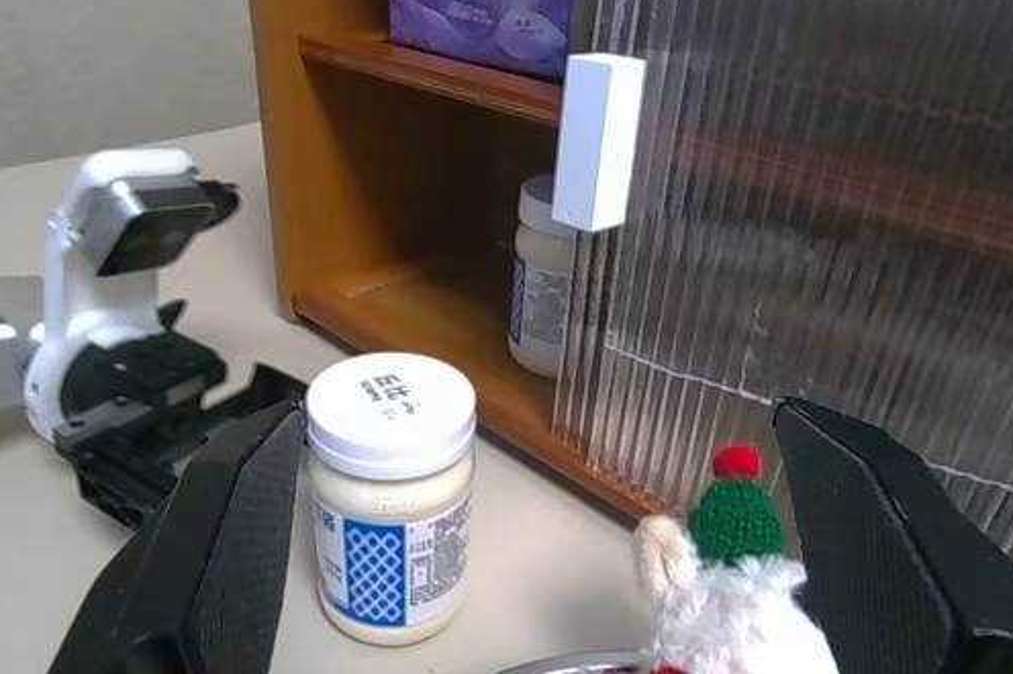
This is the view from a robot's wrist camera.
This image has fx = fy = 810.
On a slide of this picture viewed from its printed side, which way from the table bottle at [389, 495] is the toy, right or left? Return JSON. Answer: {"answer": "right"}
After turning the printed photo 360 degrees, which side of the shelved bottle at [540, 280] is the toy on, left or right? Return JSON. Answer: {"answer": "right"}
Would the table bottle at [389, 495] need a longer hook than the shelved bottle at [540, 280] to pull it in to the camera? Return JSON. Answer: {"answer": "no"}
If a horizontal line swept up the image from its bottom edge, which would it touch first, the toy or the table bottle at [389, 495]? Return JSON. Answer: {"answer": "the toy"}
